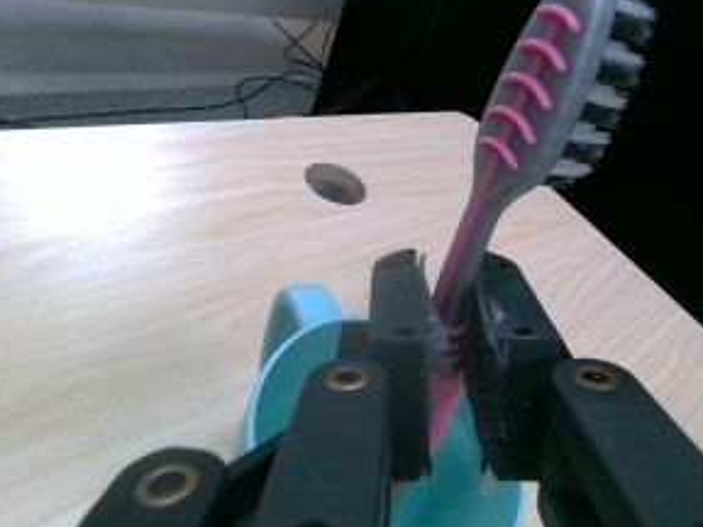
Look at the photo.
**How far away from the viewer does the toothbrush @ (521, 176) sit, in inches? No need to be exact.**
Its depth is about 3 in.

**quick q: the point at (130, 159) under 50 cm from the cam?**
Yes.

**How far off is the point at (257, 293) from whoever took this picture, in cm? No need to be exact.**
I'd estimate 31 cm.

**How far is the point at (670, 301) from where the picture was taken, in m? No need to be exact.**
0.47 m.

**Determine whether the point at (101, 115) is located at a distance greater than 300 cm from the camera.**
No.

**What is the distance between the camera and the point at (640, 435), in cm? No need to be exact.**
Somewhere near 6 cm.

